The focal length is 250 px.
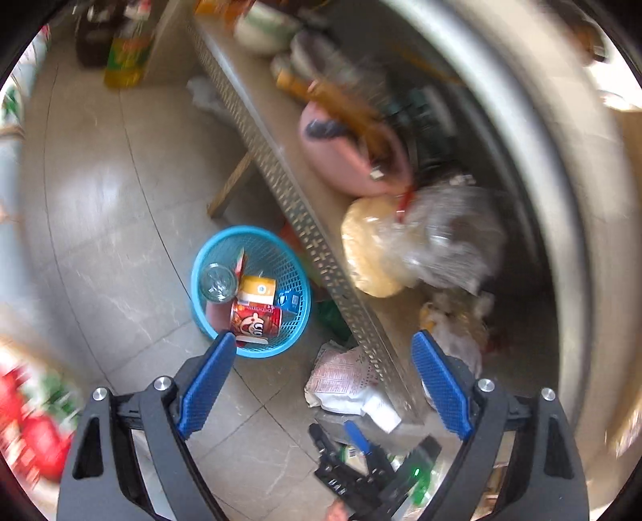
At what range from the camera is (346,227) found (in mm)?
408

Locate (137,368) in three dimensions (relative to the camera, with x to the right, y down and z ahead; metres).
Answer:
(-0.411, 0.223, 0.405)

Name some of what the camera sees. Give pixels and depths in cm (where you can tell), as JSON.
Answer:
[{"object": "clear glass jar", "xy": [216, 282]}, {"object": "red drink can", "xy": [254, 323], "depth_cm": 47.5}, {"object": "blue mesh basket", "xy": [298, 320]}, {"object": "pink basin", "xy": [348, 156], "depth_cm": 33.2}, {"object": "perforated metal shelf", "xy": [305, 208], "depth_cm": 38.3}, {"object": "yellow box", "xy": [259, 289], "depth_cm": 49.4}]

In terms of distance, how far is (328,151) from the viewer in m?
0.348

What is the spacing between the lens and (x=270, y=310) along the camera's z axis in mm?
485

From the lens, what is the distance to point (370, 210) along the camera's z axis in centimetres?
39.5

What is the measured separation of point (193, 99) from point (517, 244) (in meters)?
1.154

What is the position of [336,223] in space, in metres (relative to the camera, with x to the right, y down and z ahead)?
(0.026, -0.076, 0.408)

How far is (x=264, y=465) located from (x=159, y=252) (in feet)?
2.107

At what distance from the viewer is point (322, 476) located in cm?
19.6

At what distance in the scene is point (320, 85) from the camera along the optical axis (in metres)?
0.302

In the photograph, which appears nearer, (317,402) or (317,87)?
(317,87)

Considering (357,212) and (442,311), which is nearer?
(357,212)

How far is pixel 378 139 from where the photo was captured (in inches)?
15.84

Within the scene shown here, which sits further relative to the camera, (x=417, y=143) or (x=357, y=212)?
(x=417, y=143)

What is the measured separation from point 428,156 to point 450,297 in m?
0.352

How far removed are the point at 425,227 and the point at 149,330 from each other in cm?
58.4

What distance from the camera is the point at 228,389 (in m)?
0.539
